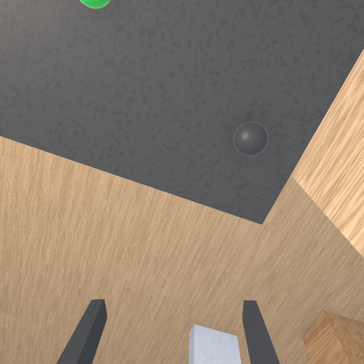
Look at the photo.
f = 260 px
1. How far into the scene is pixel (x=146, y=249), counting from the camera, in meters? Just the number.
1.363
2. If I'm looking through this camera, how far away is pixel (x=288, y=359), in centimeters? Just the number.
167.4
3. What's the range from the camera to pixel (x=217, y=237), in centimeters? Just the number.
131.1
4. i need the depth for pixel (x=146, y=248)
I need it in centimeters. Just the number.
136.0
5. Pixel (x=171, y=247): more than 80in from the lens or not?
No.
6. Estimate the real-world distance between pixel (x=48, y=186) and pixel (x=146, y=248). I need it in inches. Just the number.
22.2
